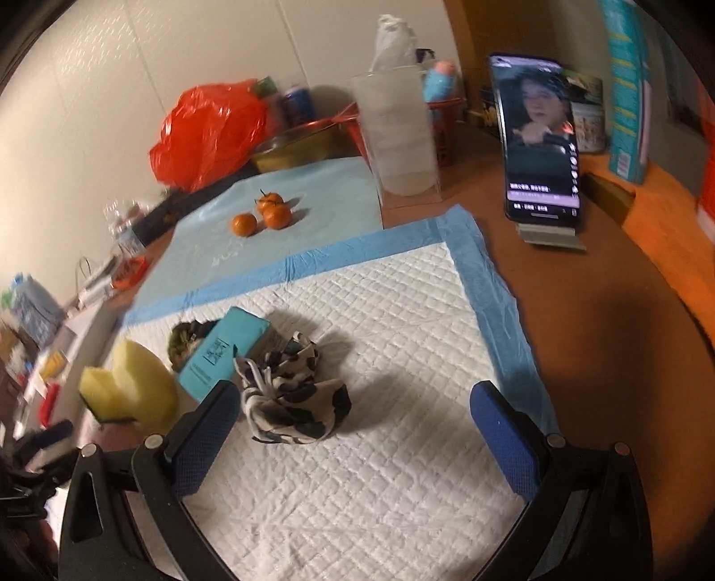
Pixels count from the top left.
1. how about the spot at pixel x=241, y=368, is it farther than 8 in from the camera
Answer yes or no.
No
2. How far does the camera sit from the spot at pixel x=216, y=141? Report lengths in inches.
Around 14.5 in
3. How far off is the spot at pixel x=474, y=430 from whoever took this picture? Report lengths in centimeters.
Around 12.1 cm
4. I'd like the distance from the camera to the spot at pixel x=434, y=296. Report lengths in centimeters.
Around 18.6 cm
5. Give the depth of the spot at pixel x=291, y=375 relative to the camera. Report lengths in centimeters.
Around 14.9 cm
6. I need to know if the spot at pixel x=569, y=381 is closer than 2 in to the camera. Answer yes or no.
No
